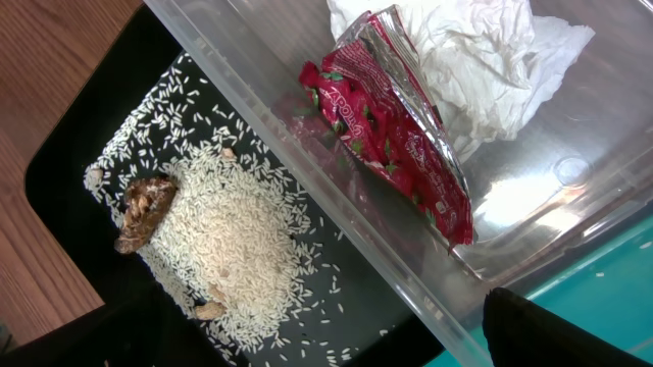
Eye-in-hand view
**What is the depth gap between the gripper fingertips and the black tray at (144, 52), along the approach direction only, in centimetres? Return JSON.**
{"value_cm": 17.3}

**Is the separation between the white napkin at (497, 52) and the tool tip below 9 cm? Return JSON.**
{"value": false}

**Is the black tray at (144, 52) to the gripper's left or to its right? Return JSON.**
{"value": "left"}

